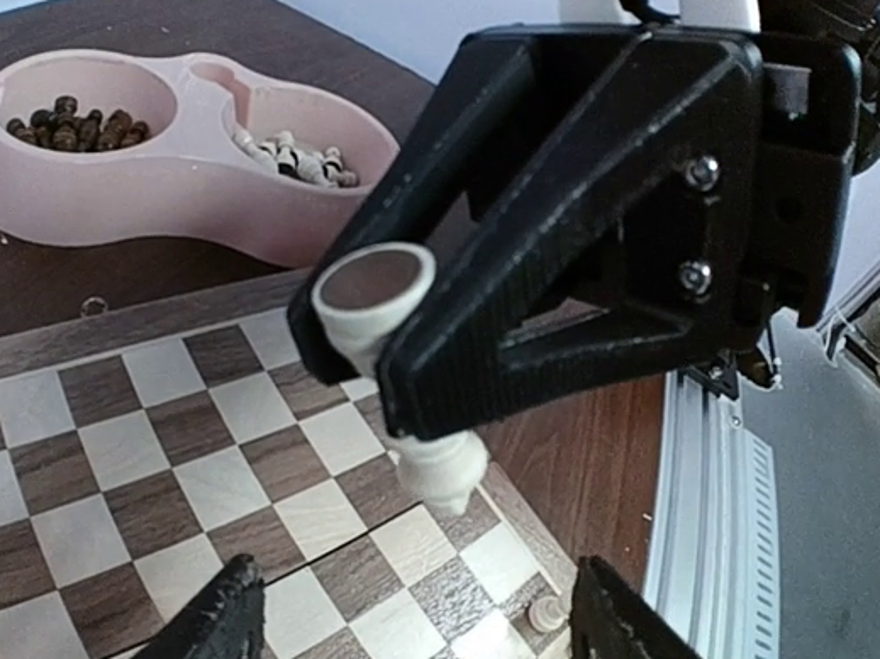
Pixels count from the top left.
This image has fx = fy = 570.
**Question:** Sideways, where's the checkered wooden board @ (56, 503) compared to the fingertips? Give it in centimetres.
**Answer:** Seen from the wrist camera, the checkered wooden board is offset from the fingertips by 13.4 centimetres left.

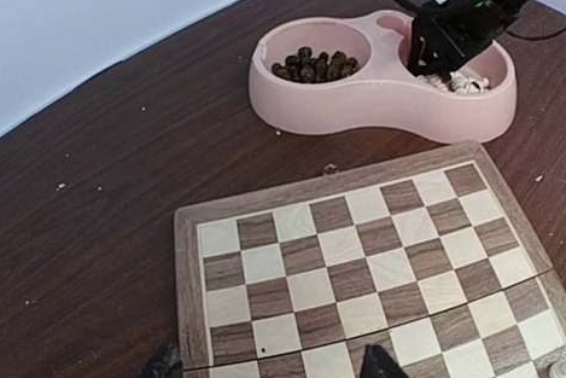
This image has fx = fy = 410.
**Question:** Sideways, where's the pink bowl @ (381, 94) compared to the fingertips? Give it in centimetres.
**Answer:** Seen from the wrist camera, the pink bowl is offset from the fingertips by 10.8 centimetres right.

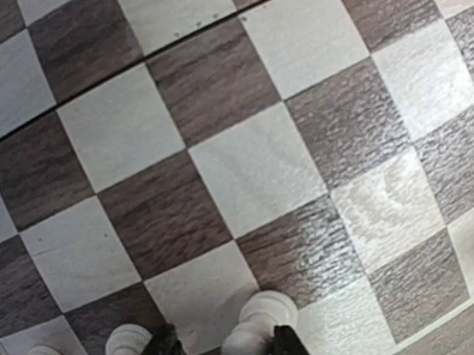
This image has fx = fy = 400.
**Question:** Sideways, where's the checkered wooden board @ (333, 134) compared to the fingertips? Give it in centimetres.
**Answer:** Seen from the wrist camera, the checkered wooden board @ (333, 134) is offset from the fingertips by 3.1 centimetres right.

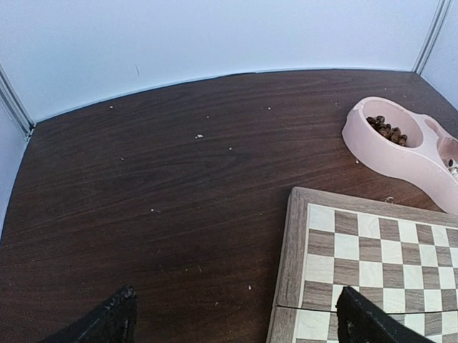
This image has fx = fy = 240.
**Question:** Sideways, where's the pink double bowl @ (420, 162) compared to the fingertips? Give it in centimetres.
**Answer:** Seen from the wrist camera, the pink double bowl is offset from the fingertips by 28.1 centimetres right.

